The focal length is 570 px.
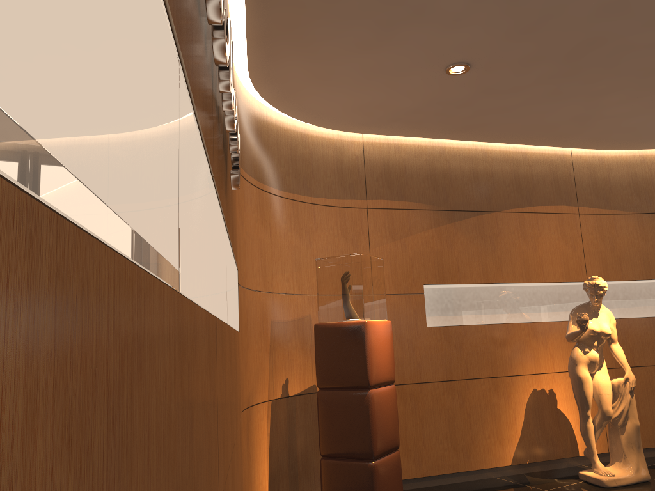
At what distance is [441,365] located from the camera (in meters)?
5.39

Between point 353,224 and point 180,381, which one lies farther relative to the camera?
point 353,224

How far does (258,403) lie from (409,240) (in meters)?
2.24

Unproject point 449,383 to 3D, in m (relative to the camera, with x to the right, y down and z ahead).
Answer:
(1.16, 1.31, 5.38)

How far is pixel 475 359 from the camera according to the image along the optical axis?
18.1 ft

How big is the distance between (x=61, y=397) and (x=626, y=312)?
22.1 feet

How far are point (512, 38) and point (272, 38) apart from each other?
161 centimetres

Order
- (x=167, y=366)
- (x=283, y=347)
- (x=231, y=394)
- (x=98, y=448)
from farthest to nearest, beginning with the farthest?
(x=283, y=347) > (x=231, y=394) > (x=167, y=366) > (x=98, y=448)

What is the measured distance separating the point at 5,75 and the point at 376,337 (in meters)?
4.02

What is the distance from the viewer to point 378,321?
4284mm

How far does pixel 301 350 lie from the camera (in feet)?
15.7

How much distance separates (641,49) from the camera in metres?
4.06

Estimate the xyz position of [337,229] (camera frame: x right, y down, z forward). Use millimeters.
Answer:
(92, -152, 5270)

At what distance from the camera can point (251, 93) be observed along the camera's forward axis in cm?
458

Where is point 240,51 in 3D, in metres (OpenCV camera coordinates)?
(-0.60, -1.34, 3.91)

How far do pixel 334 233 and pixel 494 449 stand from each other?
2.57 m

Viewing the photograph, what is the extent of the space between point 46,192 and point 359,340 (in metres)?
3.86

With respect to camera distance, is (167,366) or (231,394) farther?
(231,394)

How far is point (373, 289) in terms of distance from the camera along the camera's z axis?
433cm

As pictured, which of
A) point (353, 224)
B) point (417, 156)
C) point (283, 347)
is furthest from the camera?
point (417, 156)

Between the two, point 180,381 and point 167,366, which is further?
point 180,381

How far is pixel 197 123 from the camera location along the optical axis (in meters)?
1.26

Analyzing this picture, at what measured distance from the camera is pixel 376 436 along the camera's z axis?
4002 millimetres
